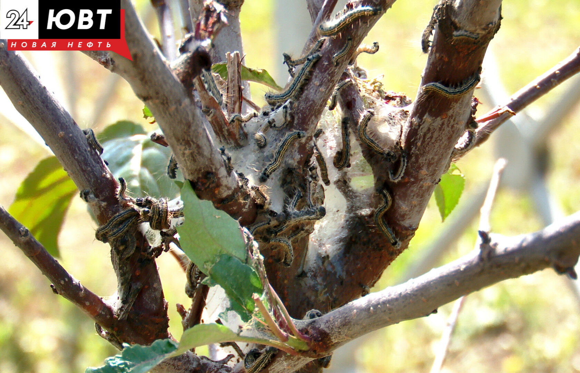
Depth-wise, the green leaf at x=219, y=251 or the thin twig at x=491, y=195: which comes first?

green leaf

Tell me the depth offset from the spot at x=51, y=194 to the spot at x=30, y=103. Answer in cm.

-16.6

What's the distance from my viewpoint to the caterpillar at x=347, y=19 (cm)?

43.9

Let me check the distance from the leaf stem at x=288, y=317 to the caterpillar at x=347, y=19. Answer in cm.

17.6

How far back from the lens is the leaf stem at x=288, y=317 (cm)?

39.6

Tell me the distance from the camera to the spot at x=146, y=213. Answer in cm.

42.9

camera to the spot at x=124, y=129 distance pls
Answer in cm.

62.5

